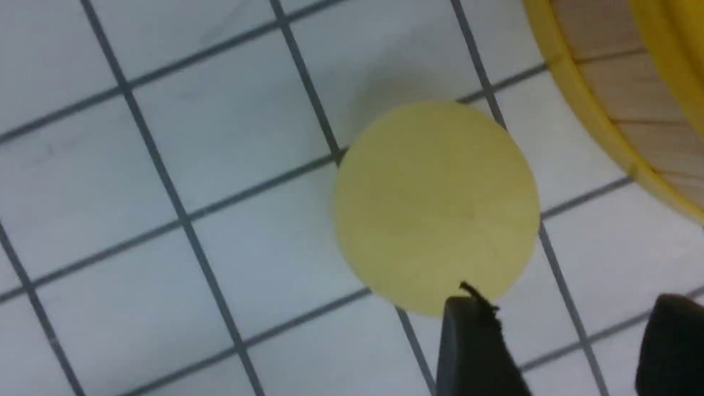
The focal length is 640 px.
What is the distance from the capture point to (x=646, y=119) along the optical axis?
0.555 feet

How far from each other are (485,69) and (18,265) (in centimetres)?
14.6

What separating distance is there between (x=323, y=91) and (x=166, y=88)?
0.044 m

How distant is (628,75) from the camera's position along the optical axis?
16.3 cm

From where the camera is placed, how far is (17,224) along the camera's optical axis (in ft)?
0.584

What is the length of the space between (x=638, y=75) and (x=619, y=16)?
0.054ft

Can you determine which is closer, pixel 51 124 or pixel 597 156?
pixel 51 124

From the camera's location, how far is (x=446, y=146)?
16.0 cm

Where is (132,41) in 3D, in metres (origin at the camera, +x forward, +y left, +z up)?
(0.176, 0.061, 0.043)

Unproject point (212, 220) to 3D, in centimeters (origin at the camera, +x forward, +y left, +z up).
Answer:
(18.5, 4.0, -0.7)

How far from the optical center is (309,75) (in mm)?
184

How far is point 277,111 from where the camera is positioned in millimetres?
183

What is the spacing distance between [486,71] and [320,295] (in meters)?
0.082

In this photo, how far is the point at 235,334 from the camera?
0.623 ft

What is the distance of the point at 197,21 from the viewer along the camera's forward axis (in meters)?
0.177

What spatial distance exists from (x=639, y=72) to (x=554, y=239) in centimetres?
6.1

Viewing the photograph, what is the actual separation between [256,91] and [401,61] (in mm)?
43

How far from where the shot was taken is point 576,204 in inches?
7.89

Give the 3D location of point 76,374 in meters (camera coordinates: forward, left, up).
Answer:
(0.185, 0.080, -0.051)

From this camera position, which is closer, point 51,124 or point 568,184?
point 51,124
